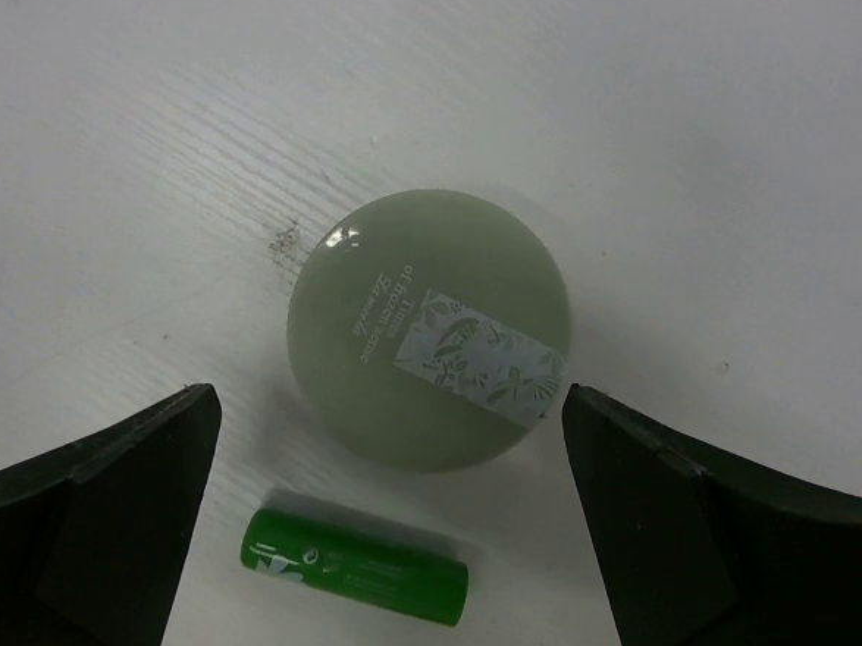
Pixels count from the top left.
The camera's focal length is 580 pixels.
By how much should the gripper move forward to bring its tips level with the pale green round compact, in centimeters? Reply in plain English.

The forward offset of the pale green round compact from the gripper's fingertips along the gripper's axis is 1.5 centimetres.

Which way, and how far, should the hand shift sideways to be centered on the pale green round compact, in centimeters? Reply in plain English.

To be in line with the pale green round compact, the fingertips should slide 1.1 centimetres to the right.

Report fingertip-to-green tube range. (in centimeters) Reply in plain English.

The green tube sits 5.8 centimetres from the gripper's fingertips.

